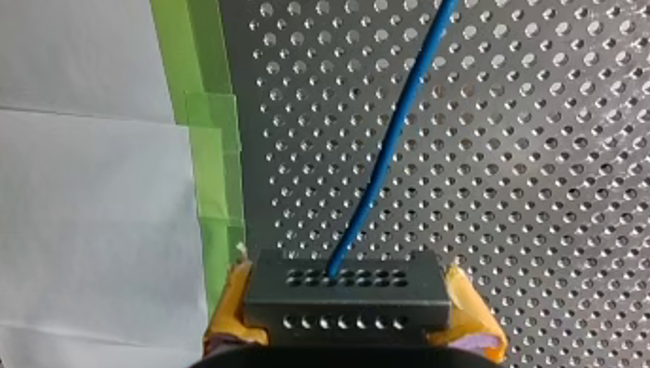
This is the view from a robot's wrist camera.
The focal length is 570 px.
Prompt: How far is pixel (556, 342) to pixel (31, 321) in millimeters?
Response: 522 millimetres or so.

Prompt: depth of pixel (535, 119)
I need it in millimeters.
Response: Looks like 405 millimetres.

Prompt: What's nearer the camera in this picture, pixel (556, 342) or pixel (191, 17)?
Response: The nearer one is pixel (191, 17).

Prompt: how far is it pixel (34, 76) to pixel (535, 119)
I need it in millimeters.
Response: Just about 386 millimetres.

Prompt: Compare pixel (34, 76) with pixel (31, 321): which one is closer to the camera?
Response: pixel (34, 76)

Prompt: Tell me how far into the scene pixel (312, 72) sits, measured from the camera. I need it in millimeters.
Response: 418 millimetres.

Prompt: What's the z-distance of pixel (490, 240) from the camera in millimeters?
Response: That's 454 millimetres.

